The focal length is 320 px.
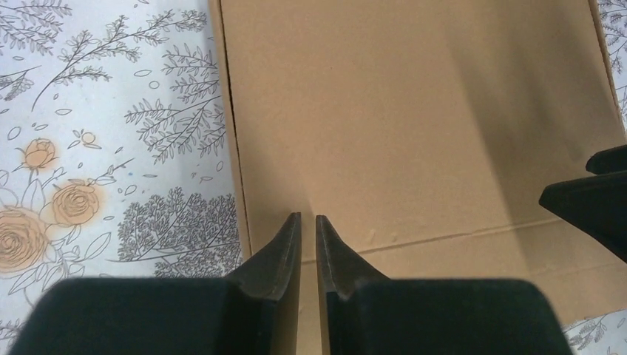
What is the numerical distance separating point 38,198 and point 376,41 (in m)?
0.233

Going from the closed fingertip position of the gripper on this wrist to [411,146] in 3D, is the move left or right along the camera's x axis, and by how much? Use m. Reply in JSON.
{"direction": "right", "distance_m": 0.058}

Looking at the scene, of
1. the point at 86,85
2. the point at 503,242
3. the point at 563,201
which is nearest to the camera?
the point at 563,201

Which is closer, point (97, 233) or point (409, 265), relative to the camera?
point (409, 265)

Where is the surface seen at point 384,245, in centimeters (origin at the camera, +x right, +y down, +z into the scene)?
(3.8, 3.5, 17.3)

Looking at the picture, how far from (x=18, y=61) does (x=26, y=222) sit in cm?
10.6

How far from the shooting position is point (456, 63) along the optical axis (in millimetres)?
197

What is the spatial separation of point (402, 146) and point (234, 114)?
0.313 ft

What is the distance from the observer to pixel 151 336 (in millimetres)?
30

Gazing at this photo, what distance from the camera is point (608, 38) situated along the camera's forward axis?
0.302 m

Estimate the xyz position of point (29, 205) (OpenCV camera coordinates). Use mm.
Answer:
(-180, 15, 198)

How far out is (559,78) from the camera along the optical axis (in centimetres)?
20.8

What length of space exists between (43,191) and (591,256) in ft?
1.139

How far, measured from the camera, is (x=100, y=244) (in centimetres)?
20.3

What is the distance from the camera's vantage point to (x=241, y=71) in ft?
0.569

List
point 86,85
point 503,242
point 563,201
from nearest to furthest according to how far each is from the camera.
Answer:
point 563,201
point 503,242
point 86,85

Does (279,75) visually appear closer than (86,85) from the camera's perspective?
Yes

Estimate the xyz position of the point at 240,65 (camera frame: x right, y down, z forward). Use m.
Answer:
(-0.041, -0.063, 0.174)

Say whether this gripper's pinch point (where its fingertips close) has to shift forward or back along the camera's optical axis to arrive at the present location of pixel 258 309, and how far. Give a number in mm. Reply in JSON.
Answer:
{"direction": "back", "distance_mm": 101}

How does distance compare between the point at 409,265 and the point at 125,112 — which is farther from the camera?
the point at 125,112

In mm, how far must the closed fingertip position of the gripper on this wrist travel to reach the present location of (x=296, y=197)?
23

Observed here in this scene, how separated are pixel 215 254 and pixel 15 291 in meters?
0.118

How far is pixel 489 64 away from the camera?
201 millimetres

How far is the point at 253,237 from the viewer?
6.38 inches

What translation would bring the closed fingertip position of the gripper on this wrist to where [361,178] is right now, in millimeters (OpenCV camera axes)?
(28, -20, 27)

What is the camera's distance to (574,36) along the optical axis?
216mm

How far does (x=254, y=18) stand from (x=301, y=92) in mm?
52
